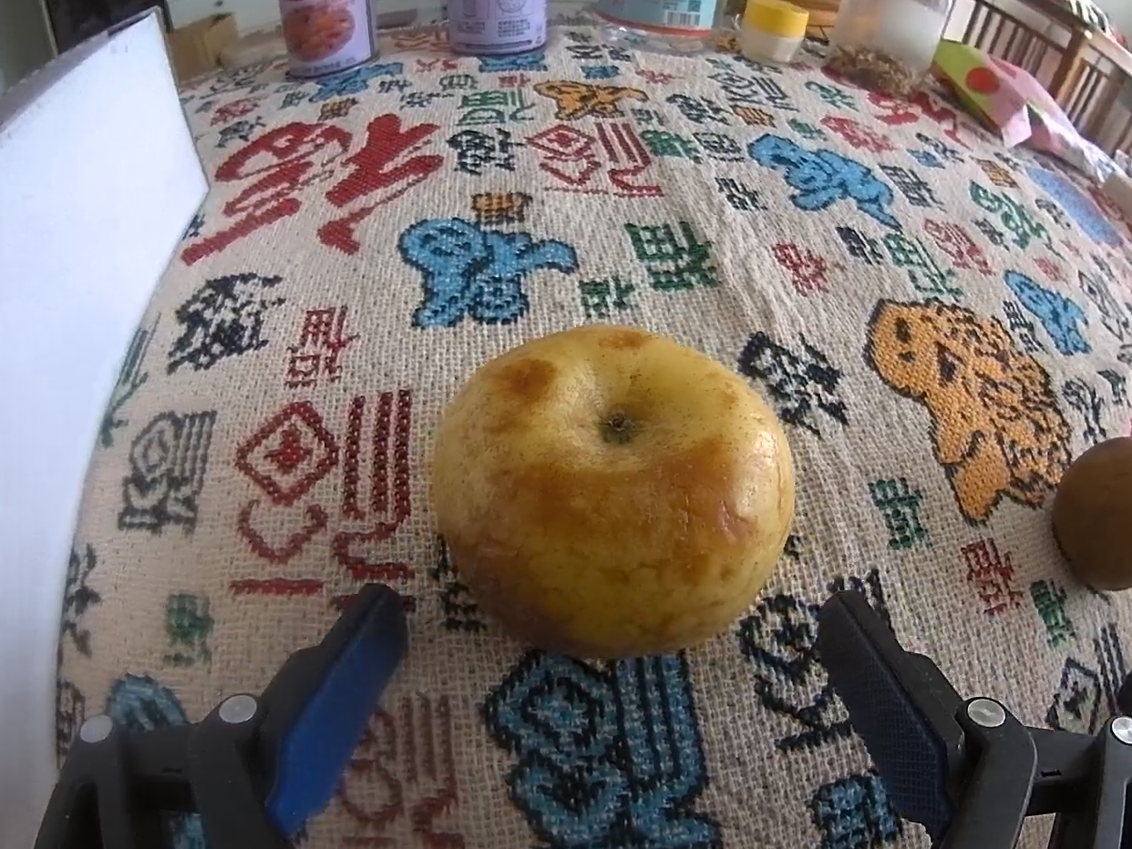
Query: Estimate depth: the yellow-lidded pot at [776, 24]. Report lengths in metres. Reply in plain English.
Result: Depth: 0.30 m.
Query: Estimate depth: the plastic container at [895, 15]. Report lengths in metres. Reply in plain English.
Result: Depth: 0.29 m.
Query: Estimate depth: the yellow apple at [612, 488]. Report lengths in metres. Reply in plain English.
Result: Depth: 0.08 m.
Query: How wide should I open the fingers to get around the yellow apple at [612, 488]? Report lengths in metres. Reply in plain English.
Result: About 0.06 m, judging by the image.
